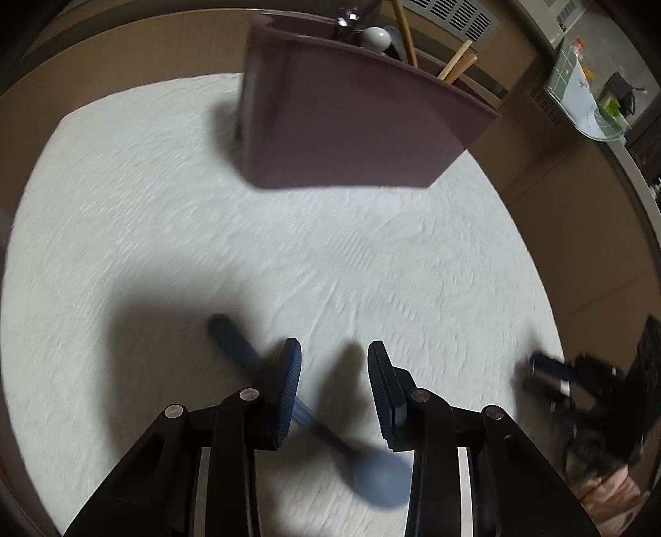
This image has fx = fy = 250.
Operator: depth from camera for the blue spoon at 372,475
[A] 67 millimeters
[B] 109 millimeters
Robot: [B]
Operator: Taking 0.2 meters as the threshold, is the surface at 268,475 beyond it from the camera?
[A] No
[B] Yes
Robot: [A]
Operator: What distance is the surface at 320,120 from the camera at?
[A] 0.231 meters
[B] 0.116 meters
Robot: [B]
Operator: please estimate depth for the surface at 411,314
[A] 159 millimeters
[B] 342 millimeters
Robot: [A]
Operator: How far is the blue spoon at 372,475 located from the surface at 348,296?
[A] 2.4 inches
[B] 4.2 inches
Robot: [B]
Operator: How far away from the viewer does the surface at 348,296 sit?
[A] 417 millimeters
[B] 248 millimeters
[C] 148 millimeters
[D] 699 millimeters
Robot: [C]
